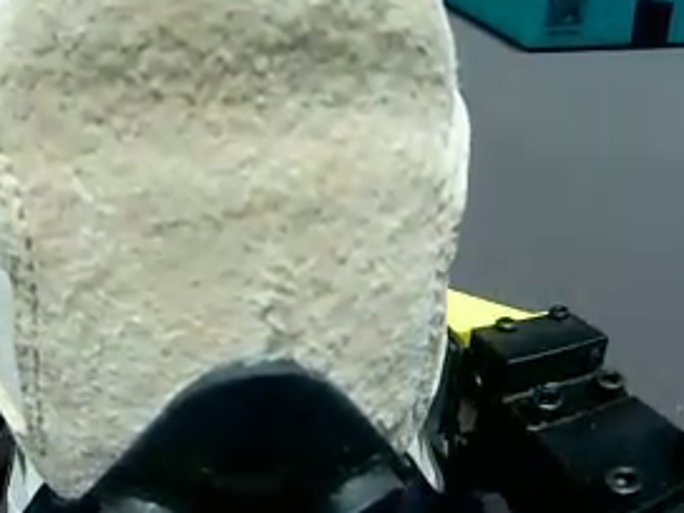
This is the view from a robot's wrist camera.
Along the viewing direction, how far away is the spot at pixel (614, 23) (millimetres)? 388
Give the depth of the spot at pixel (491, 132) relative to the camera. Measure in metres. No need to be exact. 0.27
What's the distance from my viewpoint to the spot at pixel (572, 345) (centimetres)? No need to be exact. 8
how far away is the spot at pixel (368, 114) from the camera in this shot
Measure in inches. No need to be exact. 2
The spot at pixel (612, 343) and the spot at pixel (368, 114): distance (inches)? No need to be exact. 5
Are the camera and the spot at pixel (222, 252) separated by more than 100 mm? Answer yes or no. no
